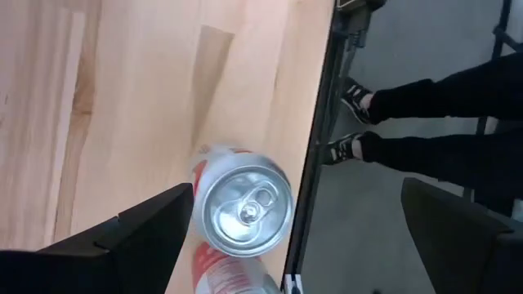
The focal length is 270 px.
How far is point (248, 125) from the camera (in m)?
0.277
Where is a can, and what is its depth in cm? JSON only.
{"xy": [242, 211], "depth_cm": 15.6}
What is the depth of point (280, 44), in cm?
28.0
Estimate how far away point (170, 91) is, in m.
0.251
